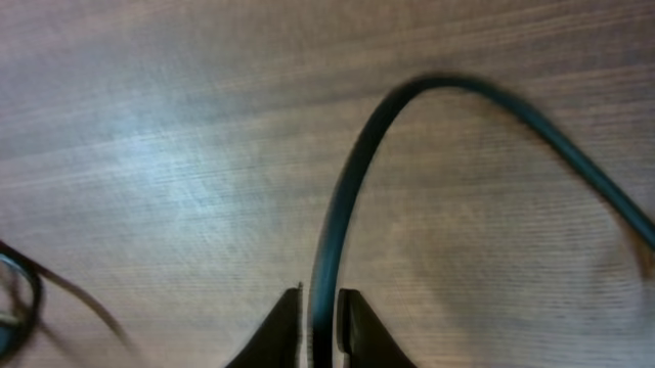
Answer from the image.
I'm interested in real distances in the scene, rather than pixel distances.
1. Kindly provide the distance between the spot at <628, 215> and the spot at <411, 30>. No need to be exact.
4 inches
2. Does the spot at <411, 30> sit beyond the 10 inches mark from the camera? Reply YES or NO.
NO
3. Estimate the camera's range to the spot at <480, 340>. No need to be exact.
5 inches
4. What's the camera's distance to the spot at <431, 124>? No need to be exact.
5 inches
5. I'm checking: the spot at <402, 169> further than 4 inches from the camera? Reply YES or NO.
YES
6. The spot at <628, 215>: more than 3 inches from the lens or not? Reply YES or NO.
YES
